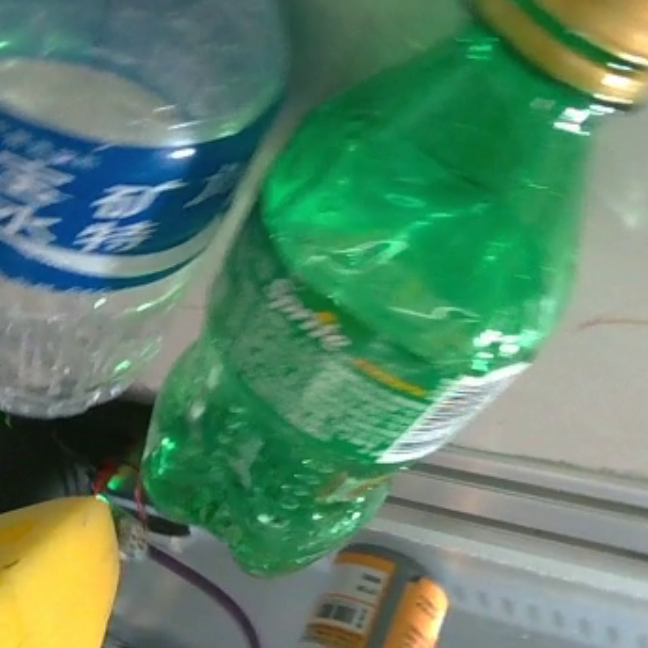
### With y measured upward from the image's bottom edge, which of the green bottle at x=394, y=291 or the blue-labelled bottle at x=74, y=159 comes first when sorting by y descending?
The blue-labelled bottle

### Asked to hand over the left-hand one of the two as seen in the picture, which would you give, the blue-labelled bottle at x=74, y=159 or the green bottle at x=394, y=291?
The blue-labelled bottle

### If the robot was trying to centre the blue-labelled bottle at x=74, y=159, did its aim overshoot to the right?
Yes

